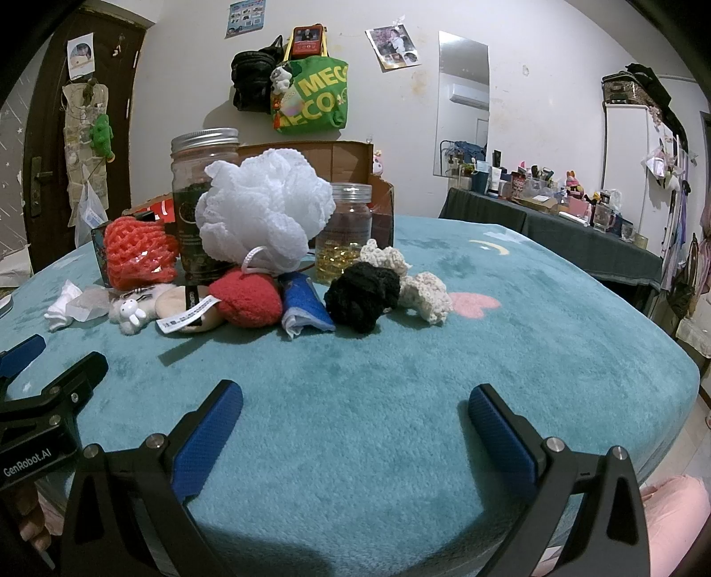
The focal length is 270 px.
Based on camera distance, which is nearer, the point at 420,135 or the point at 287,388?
the point at 287,388

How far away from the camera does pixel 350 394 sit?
115 mm

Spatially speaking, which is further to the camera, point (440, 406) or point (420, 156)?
point (420, 156)

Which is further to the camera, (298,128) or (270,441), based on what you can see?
(298,128)

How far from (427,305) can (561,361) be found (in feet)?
0.315

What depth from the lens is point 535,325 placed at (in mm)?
171

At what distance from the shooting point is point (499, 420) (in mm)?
79

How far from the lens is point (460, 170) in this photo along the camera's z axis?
3.842 feet

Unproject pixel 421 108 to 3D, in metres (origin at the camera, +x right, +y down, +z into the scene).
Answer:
(0.317, -0.975, 1.045)

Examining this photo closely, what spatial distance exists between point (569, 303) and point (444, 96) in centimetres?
134.7

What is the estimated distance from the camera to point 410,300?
16.3 centimetres

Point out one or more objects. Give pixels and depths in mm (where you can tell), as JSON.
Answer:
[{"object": "black scrunchie", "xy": [365, 294], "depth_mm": 142}, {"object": "blue cloth", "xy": [307, 306], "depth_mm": 150}, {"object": "cluttered side table", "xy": [555, 221], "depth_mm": 677}, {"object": "red knit sponge", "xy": [247, 299], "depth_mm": 134}, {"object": "white mesh pouf", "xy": [264, 215]}]

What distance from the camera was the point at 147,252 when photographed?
162 millimetres

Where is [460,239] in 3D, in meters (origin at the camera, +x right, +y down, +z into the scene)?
(0.155, -0.102, 0.378)

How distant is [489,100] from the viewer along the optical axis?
99.9cm

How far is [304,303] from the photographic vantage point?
152mm

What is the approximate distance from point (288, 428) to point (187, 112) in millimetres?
1629
